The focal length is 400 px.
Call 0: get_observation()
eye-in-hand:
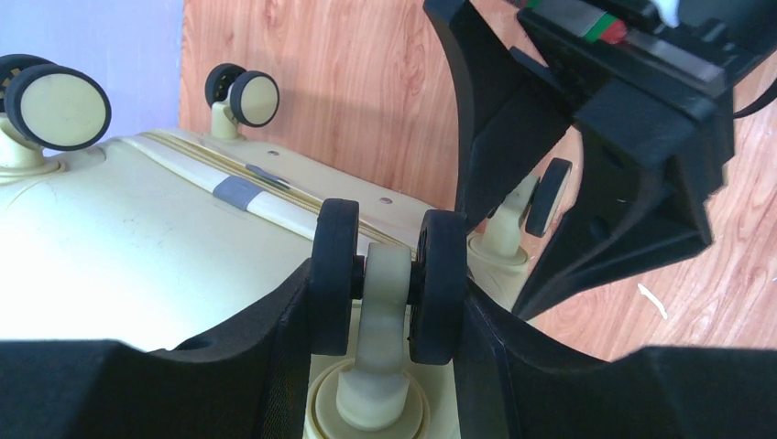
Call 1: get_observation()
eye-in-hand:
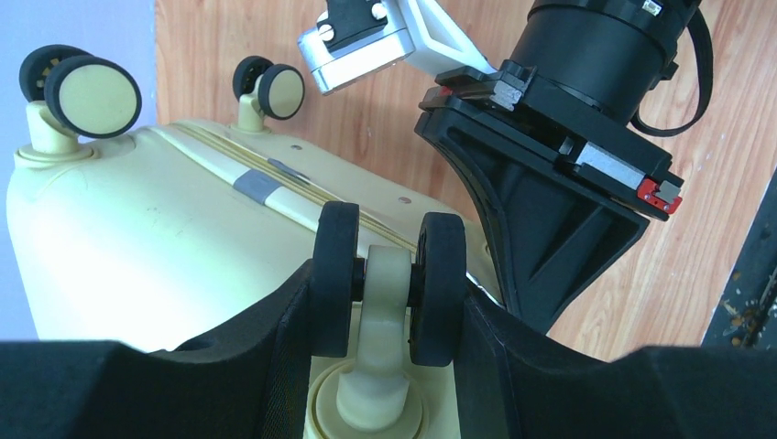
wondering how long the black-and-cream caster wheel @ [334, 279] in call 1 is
0.046 m.
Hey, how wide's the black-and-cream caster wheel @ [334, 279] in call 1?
0.012 m.
